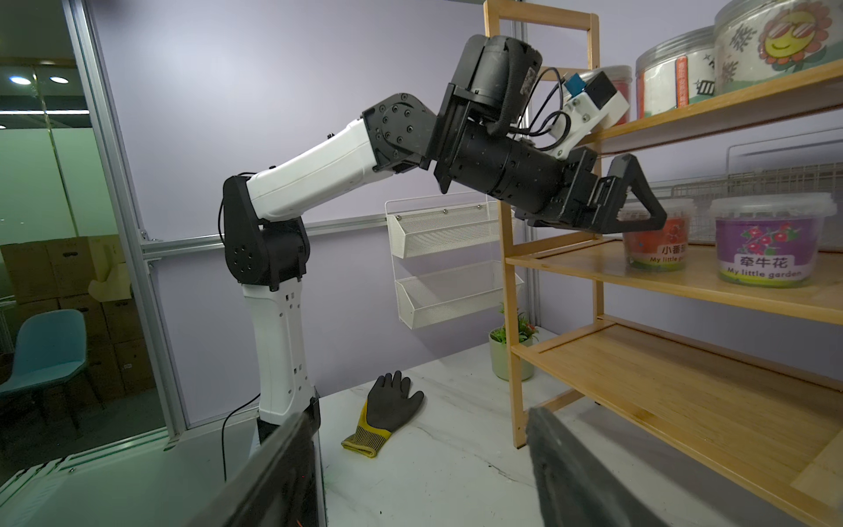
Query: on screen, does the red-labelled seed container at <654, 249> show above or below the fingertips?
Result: above
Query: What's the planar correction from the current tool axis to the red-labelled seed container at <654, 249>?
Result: 251 millimeters right, then 46 millimeters down
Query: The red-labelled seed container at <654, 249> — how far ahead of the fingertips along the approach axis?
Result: 225 millimeters
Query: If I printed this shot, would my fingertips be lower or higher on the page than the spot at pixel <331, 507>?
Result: higher
